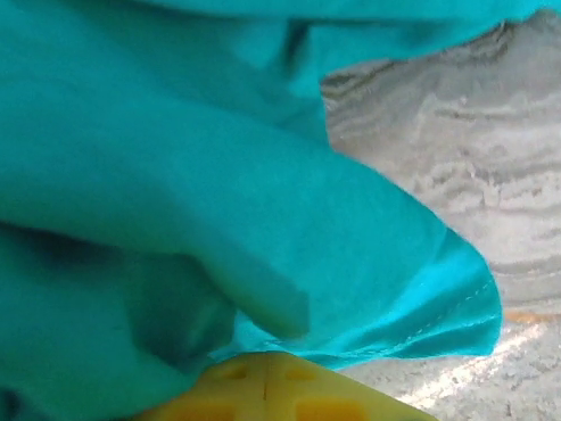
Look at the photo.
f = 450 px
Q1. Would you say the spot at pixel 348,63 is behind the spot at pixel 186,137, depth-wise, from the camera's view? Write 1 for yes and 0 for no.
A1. 1

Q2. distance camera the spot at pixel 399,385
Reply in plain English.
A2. 116 millimetres from the camera.

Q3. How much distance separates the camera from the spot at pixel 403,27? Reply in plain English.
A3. It's 113 millimetres away.

